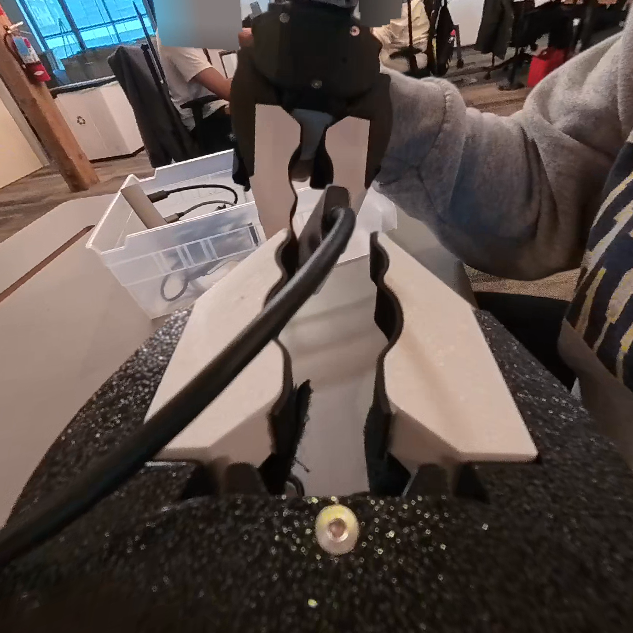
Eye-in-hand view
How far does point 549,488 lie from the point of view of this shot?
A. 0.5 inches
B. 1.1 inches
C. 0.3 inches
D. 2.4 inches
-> D. 2.4 inches
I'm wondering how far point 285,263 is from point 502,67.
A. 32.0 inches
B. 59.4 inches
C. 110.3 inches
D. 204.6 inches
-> D. 204.6 inches
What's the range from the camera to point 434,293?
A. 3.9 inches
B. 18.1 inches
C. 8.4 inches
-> A. 3.9 inches
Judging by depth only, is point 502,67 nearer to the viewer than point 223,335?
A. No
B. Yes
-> A. No
